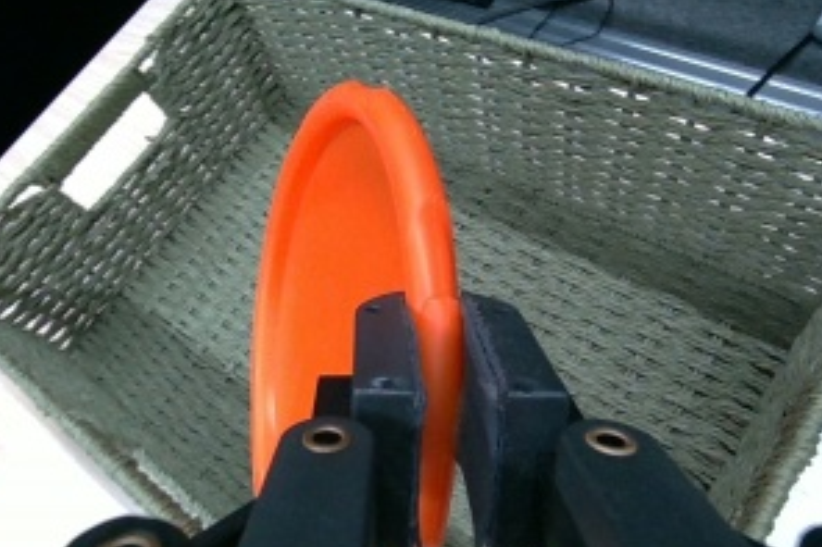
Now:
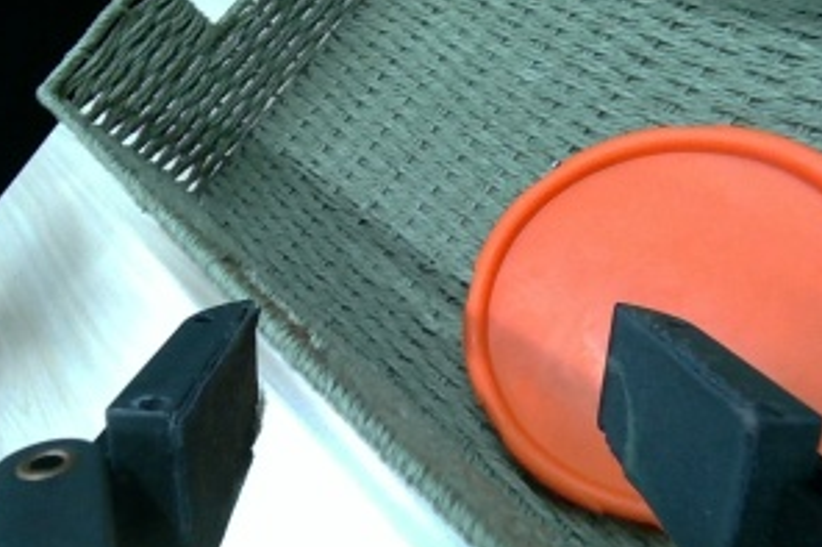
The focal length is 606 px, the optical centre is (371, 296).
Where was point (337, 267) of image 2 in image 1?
[209, 421]
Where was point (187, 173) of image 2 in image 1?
[60, 333]
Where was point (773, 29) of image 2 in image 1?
[526, 238]
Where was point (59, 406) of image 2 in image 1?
out of view
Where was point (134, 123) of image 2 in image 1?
[11, 299]
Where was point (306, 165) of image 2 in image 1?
[175, 325]
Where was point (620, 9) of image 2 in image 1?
hidden
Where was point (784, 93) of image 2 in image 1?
[535, 287]
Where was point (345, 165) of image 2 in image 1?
[211, 327]
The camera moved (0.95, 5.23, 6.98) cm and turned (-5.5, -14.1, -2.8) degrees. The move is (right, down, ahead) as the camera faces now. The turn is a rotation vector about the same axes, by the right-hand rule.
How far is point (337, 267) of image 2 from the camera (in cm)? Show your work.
Match in image 1: (209, 421)
Lens distortion: small
Without the rotation = (209, 421) rotated by (5.5, 14.1, 2.8) degrees = (359, 354)
Shift in y = 354 - 267 = 87 px
Pixels from centre = 354 - 296 = 58 px
Depth = (focal length * move down - pixels from centre * move ahead) / shift = (606 * 5.23 - 58 * 6.98) / 87 = (3169.38 - 404.84) / 87 = 2764.54 / 87 = 31.8 cm
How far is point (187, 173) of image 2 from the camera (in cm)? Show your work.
Match in image 1: (60, 333)
Lens distortion: small
Without the rotation = (60, 333) rotated by (5.5, 14.1, 2.8) degrees = (230, 263)
Shift in y = 263 - 173 = 90 px
Pixels from centre = 263 - 296 = -33 px
Depth = (focal length * move down - pixels from centre * move ahead) / shift = (606 * 5.23 - (-33) * 6.98) / 90 = (3169.38 - (-230.34)) / 90 = 3399.72 / 90 = 37.8 cm
